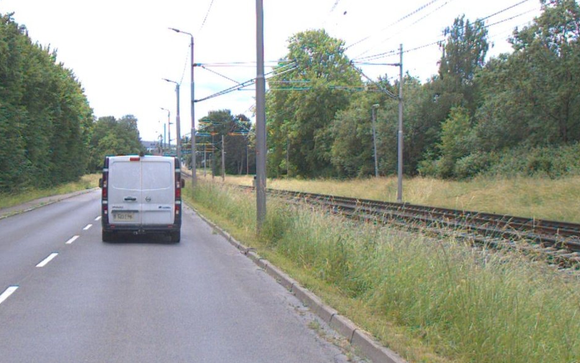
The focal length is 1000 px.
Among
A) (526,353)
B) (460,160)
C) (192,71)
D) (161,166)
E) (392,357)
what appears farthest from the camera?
(460,160)

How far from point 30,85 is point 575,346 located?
71.2 metres

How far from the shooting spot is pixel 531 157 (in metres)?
66.9

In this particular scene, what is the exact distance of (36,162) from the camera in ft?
252

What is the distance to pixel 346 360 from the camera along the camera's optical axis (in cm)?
864

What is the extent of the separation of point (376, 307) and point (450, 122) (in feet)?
227

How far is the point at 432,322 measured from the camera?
969cm

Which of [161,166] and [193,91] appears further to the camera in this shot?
[193,91]

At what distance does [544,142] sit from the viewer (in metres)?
69.5

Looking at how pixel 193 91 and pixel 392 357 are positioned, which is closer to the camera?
pixel 392 357

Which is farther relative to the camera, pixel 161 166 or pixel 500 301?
pixel 161 166

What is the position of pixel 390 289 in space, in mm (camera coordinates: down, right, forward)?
(1121, 1088, 11110)

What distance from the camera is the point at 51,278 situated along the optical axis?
45.9 ft

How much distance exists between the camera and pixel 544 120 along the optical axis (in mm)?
69801

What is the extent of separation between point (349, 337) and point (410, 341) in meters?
0.90

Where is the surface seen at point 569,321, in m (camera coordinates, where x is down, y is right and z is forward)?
(0.94, 1.96, 7.36)

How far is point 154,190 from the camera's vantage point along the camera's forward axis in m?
22.0

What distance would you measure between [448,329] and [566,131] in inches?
2538

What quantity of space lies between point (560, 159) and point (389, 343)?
192 feet

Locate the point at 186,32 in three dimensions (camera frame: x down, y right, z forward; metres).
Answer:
(-7.83, -5.70, 54.87)

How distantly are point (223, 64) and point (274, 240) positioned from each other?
35.8 metres

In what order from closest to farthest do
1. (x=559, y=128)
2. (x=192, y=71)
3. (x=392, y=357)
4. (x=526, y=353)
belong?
(x=526, y=353) → (x=392, y=357) → (x=192, y=71) → (x=559, y=128)

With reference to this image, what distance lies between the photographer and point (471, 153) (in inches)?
2981
